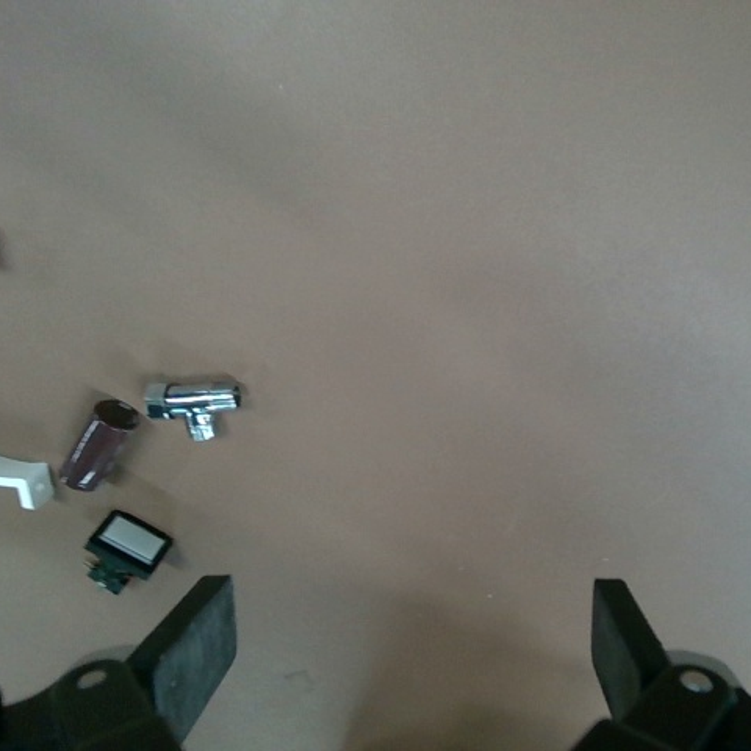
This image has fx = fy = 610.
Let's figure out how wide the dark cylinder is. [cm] About 2.7 centimeters, judging by the image.
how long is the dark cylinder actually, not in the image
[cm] Best guess, 6.7 centimeters.
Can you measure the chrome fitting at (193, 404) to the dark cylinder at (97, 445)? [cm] 7.2 centimeters or so.
